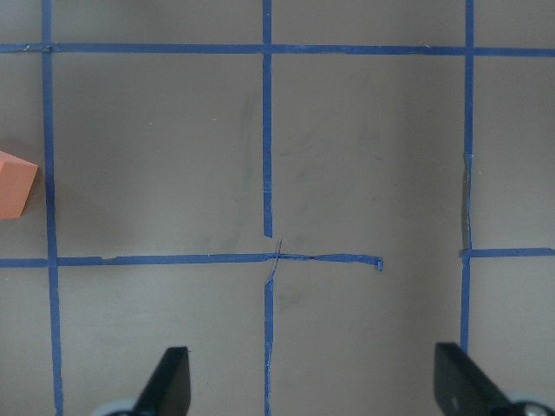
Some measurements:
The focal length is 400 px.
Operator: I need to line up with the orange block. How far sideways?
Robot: 0.282 metres left
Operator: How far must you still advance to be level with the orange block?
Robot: 0.256 metres
